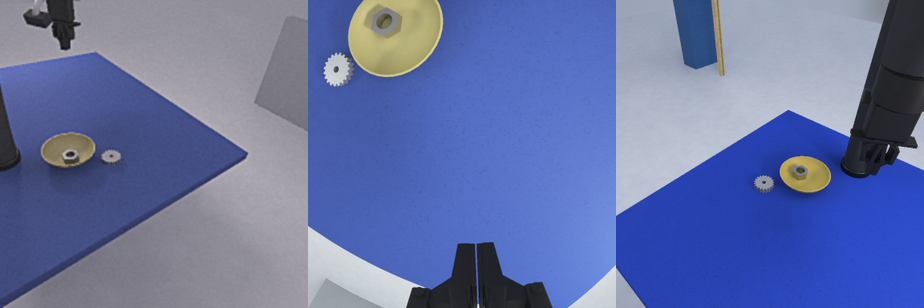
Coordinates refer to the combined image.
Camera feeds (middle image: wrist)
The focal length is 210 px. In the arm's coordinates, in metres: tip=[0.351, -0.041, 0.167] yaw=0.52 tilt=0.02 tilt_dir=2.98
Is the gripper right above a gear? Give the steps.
Gear: pixel (334, 68)
Going straight down, the gripper lands at: (474, 144)
Offset right in the picture ≈ -0.213 m
Offset up in the picture ≈ 0.138 m
Picture right, in the arm's axes = (cos(yaw), sin(yaw)) = (cos(0.52), sin(0.52)) = (0.868, 0.497)
Picture up, in the arm's axes = (-sin(yaw), cos(yaw)) = (-0.497, 0.868)
Move = offset right * picture right + offset up * picture up = -0.213 * (0.868, 0.497) + 0.138 * (-0.497, 0.868) = (-0.253, 0.014) m
New position = tip + move = (0.351, -0.041) + (-0.253, 0.014) = (0.098, -0.027) m
Distance to move = sqrt((-0.253)^2 + 0.014^2) = 0.253 m
Lined up (within 0.02 m)? 0.253 >= 0.02, so no
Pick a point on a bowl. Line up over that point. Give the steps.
Bowl: pixel (400, 44)
Going straight down, the gripper lands at: (474, 144)
Offset right in the picture ≈ -0.100 m
Offset up in the picture ≈ 0.155 m
Picture right, in the arm's axes = (cos(yaw), sin(yaw)) = (cos(0.52), sin(0.52)) = (0.868, 0.497)
Picture up, in the arm's axes = (-sin(yaw), cos(yaw)) = (-0.497, 0.868)
Move = offset right * picture right + offset up * picture up = -0.100 * (0.868, 0.497) + 0.155 * (-0.497, 0.868) = (-0.164, 0.085) m
New position = tip + move = (0.351, -0.041) + (-0.164, 0.085) = (0.187, 0.044) m
Distance to move = sqrt((-0.164)^2 + 0.085^2) = 0.185 m
Lined up already (within 0.02 m)? 0.185 >= 0.02, so no
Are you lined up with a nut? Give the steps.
Nut: pixel (381, 18)
Going straight down, the gripper lands at: (474, 144)
Offset right in the picture ≈ -0.124 m
Offset up in the picture ≈ 0.199 m
Picture right, in the arm's axes = (cos(yaw), sin(yaw)) = (cos(0.52), sin(0.52)) = (0.868, 0.497)
Picture up, in the arm's axes = (-sin(yaw), cos(yaw)) = (-0.497, 0.868)
Move = offset right * picture right + offset up * picture up = -0.124 * (0.868, 0.497) + 0.199 * (-0.497, 0.868) = (-0.207, 0.111) m
New position = tip + move = (0.351, -0.041) + (-0.207, 0.111) = (0.144, 0.070) m
Distance to move = sqrt((-0.207)^2 + 0.111^2) = 0.235 m
Lined up (within 0.02 m)? 0.235 >= 0.02, so no
